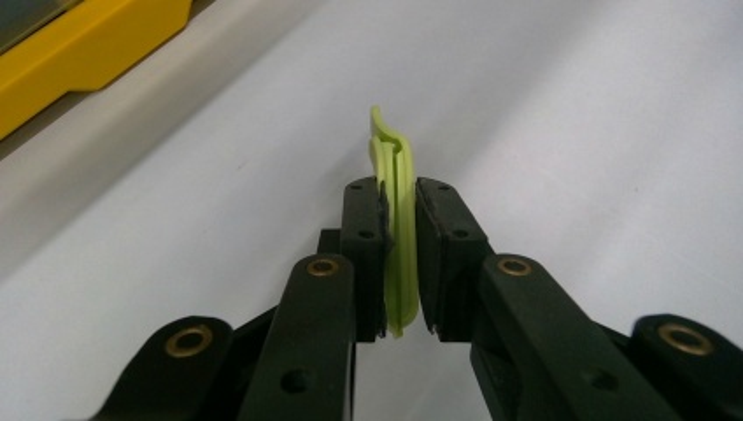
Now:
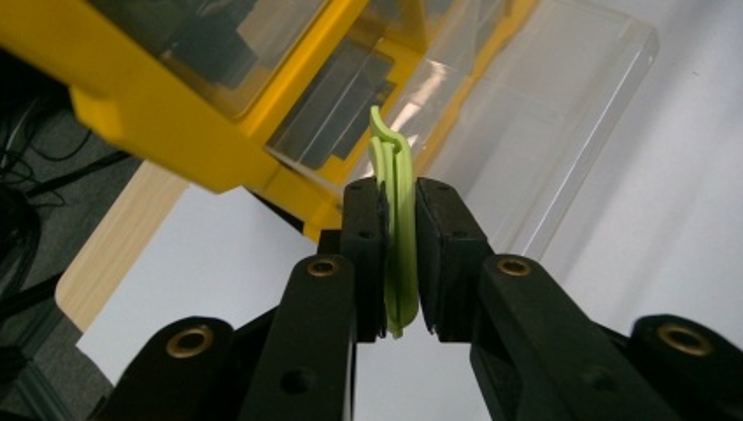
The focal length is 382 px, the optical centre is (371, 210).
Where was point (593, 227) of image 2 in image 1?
hidden
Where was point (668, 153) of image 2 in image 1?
[600, 92]
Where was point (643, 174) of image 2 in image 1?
[548, 123]
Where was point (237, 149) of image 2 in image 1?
out of view
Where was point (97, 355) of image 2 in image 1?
out of view
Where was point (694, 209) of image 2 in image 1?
[639, 206]
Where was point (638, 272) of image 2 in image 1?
hidden
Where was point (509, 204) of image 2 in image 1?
[268, 142]
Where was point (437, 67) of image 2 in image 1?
out of view
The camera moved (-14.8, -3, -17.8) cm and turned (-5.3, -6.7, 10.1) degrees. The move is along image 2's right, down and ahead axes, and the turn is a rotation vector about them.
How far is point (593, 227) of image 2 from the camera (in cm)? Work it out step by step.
Match in image 1: hidden, so can't triangulate
Depth ≈ 31.1 cm
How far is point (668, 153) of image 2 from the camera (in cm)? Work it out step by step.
Match in image 1: (600, 92)
Lens distortion: small
Without the rotation = (600, 92) rotated by (5.3, 6.7, -10.1) degrees = (645, -7)
Shift in y = -7 − 153 = -160 px
Pixels from centre = -7 − 210 = -217 px
Depth = (focal length × move down − pixels from centre × move ahead) ÷ shift = (382 × (-3) − (-217) × (-17.8)) ÷ (-160) = (-1146 − 3862.6) ÷ (-160) = -5008.6 ÷ (-160) = 31.3 cm
